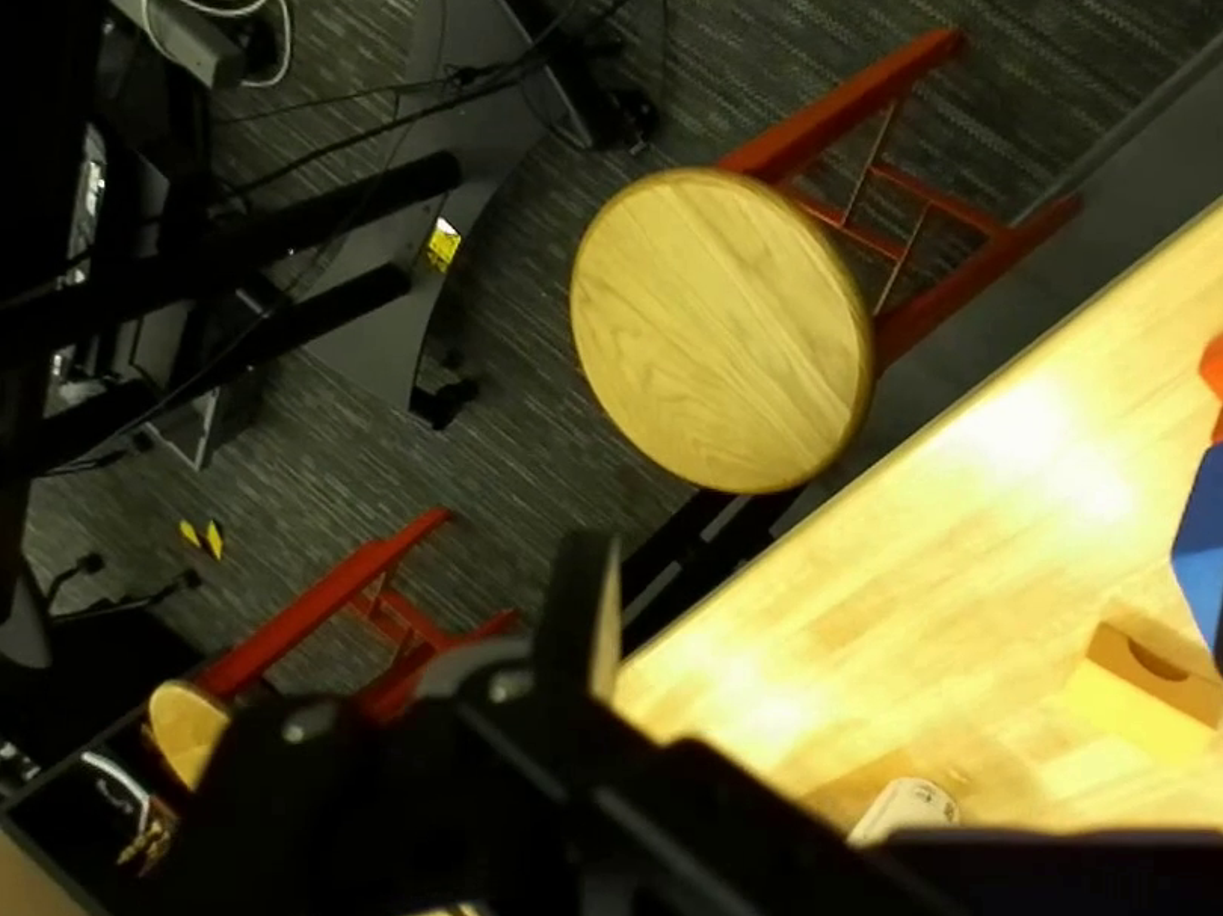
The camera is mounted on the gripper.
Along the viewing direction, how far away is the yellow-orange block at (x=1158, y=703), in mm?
611 millimeters
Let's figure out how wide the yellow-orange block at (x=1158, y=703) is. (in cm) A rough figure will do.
5 centimeters
